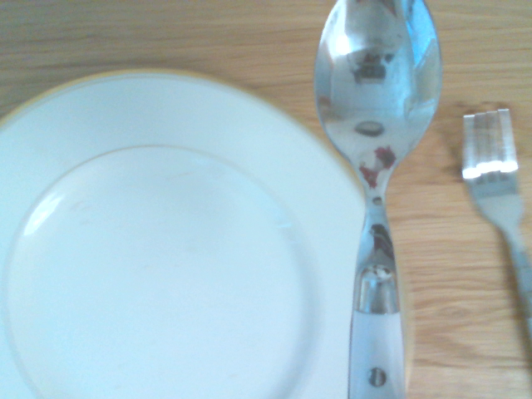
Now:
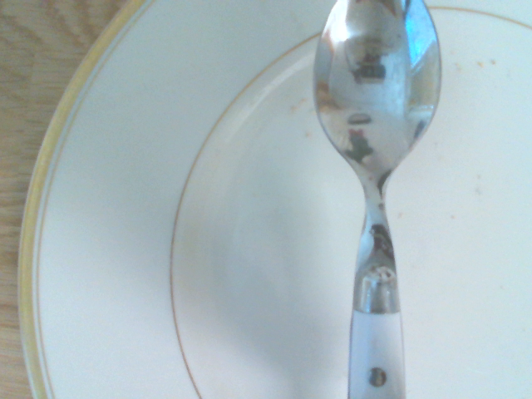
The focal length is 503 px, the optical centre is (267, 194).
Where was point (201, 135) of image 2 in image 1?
[11, 231]
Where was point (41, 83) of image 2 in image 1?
out of view
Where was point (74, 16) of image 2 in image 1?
out of view
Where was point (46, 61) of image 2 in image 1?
out of view
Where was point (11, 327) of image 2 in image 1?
out of view
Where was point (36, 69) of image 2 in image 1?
out of view
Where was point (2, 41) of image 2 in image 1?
out of view
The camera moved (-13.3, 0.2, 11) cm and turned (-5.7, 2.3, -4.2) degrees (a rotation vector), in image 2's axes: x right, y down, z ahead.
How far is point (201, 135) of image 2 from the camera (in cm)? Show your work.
Same point in image 1: (11, 231)
Lens distortion: small
Without the rotation = (11, 231) rotated by (5.7, -2.3, 4.2) degrees = (-15, 161)
Parallax in x = -15 - 201 = -216 px
Pixels from centre = -15 - 267 = -282 px
Depth = (focal length × move right - pixels from centre × move ahead) / parallax = (503 × (-13.3) - (-282) × 11) / (-216) = (-6689.9 - (-3102)) / (-216) = -3587.9 / (-216) = 16.6 cm
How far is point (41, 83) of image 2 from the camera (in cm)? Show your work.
Same point in image 1: out of view, so can't triangulate
Depth ≈ 17.8 cm
